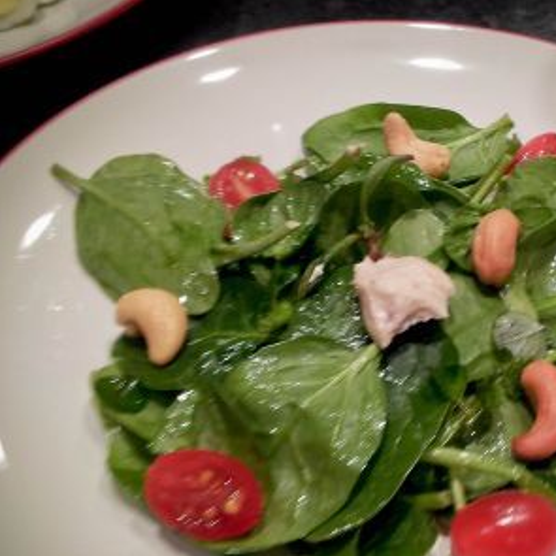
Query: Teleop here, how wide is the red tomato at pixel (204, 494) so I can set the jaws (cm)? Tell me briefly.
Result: Just about 1.9 cm.
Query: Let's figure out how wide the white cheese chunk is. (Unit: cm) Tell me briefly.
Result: The white cheese chunk: about 2.1 cm.
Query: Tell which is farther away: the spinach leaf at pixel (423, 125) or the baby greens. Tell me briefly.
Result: Looks like the spinach leaf.
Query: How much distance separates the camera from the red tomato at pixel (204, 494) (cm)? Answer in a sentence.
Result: The red tomato at pixel (204, 494) sits about 27.7 cm away.
